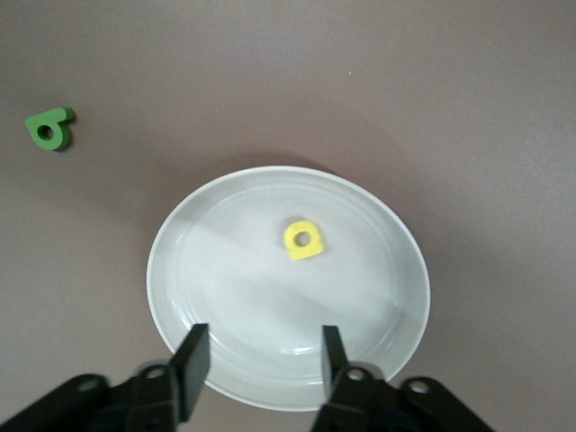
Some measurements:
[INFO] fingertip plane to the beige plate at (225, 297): 10.6 centimetres
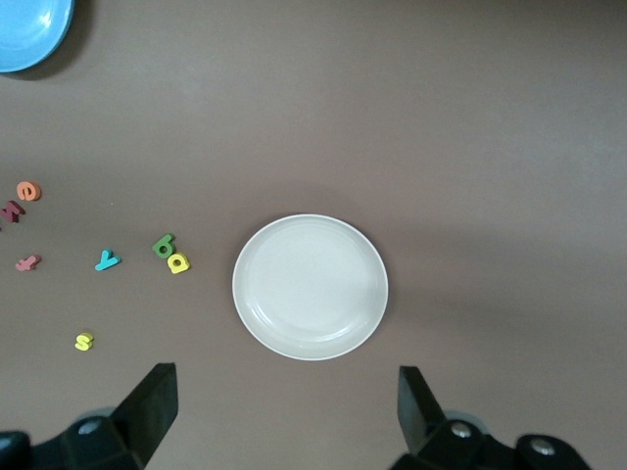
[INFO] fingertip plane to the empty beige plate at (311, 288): 33.6 centimetres
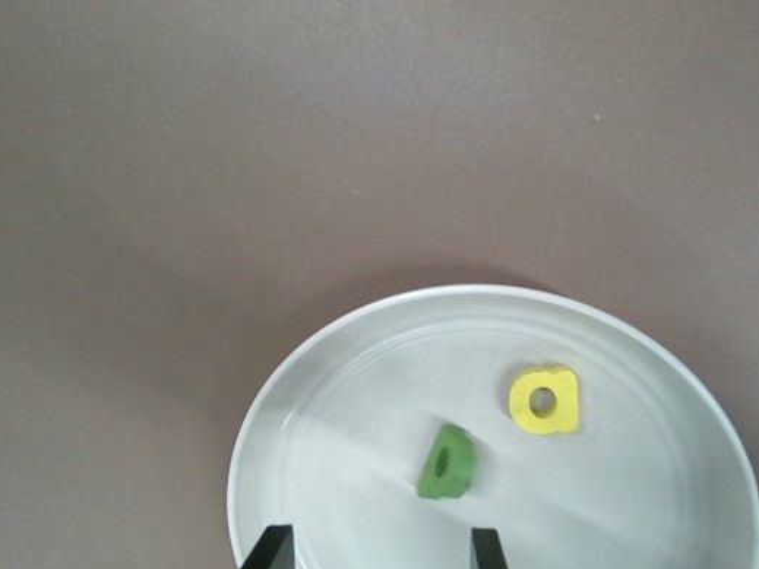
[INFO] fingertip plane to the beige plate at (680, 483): 4.5 centimetres
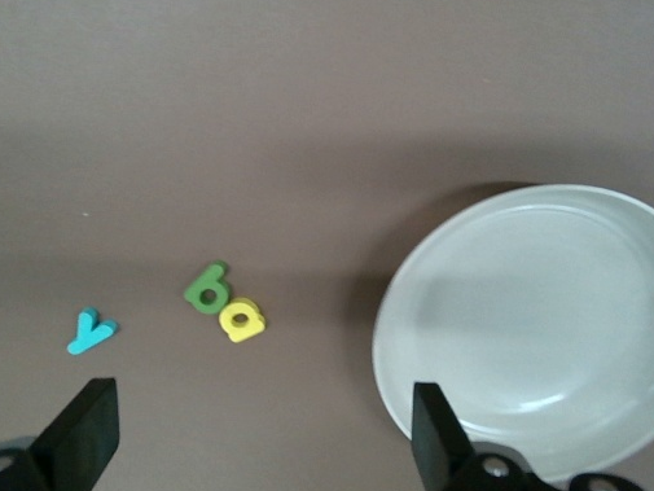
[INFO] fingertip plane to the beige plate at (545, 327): 14.6 centimetres
